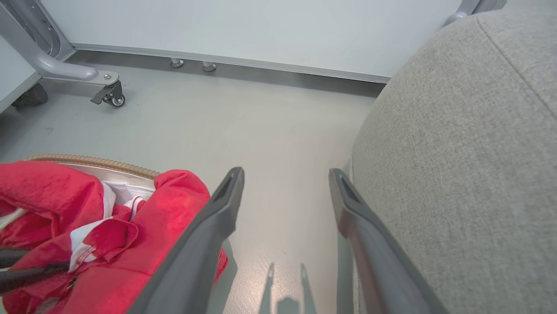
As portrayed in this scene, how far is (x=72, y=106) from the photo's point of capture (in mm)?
549

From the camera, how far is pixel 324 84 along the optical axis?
0.605m

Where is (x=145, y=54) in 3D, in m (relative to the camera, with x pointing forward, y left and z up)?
(0.568, 0.359, 0.273)

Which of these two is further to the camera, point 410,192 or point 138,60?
point 138,60

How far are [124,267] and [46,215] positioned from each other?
0.158 m

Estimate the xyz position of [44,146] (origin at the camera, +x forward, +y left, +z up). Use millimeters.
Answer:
(477, 551, 21)

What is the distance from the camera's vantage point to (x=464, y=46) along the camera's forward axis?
0.539 feet

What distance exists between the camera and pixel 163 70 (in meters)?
0.634

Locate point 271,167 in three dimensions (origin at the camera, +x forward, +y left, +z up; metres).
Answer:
(0.454, 0.013, -0.024)

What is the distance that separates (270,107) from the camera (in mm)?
554

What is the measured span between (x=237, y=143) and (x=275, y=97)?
6.92 inches

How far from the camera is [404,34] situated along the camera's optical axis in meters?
0.428

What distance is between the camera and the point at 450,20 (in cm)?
39.0

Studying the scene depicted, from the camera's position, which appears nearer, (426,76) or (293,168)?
(426,76)

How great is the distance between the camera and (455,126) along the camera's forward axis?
142 mm

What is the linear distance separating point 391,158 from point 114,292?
0.897ft

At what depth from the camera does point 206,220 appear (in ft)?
0.250

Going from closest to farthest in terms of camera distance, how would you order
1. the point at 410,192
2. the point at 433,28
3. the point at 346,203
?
1. the point at 346,203
2. the point at 410,192
3. the point at 433,28

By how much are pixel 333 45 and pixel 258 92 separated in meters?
0.220

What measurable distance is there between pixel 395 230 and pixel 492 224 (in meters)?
0.074

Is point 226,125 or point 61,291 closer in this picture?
point 61,291

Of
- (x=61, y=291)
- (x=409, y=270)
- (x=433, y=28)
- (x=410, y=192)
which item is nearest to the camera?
(x=409, y=270)

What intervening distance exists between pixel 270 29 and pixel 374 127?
0.346 metres
